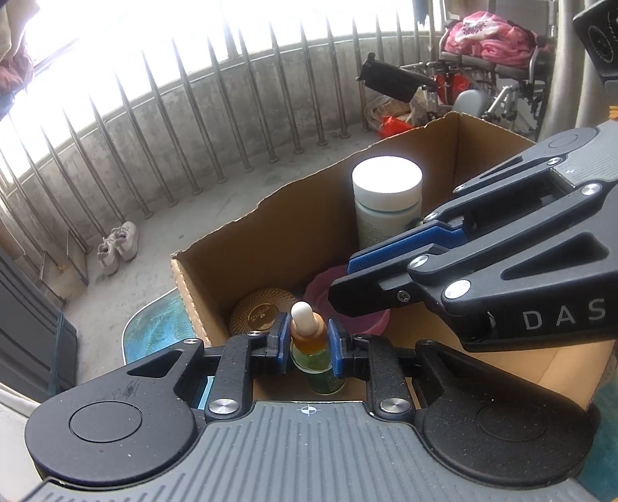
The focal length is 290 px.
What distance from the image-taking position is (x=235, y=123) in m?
1.336

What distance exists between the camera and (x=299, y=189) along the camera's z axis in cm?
19.7

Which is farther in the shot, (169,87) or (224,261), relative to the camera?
(169,87)

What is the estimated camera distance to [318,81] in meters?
1.301

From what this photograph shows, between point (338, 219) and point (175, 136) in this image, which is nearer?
point (338, 219)

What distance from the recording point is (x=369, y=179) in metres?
0.185

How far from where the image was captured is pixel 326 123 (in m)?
1.475

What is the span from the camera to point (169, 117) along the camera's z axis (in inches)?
48.26

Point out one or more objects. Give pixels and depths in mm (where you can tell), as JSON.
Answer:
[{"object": "gold textured disc", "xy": [259, 309], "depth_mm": 200}, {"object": "pink bowl", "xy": [328, 294]}, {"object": "open cardboard box", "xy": [270, 201]}, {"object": "wheelchair", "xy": [491, 58], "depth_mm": 732}, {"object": "small dropper bottle", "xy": [309, 328], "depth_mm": 126}, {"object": "tall white-lidded jar", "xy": [386, 185], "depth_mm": 179}]

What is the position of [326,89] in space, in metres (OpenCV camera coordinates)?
(0.076, -0.867, 1.344)

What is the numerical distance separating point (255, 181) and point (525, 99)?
4.355 ft

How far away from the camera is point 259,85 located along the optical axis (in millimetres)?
1236

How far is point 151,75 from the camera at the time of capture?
104.2 centimetres

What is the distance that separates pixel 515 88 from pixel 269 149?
122.3 centimetres

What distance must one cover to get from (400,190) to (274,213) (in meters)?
0.086

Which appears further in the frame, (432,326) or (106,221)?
(106,221)

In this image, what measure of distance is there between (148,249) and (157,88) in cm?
80.4

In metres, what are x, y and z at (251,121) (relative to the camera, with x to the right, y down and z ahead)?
(-0.316, -0.683, 1.357)
